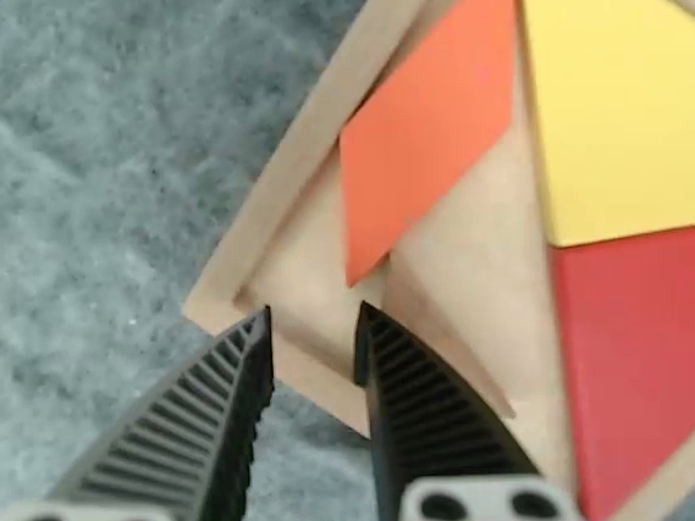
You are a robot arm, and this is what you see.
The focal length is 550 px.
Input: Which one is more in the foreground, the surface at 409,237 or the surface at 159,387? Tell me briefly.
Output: The surface at 159,387, I think.
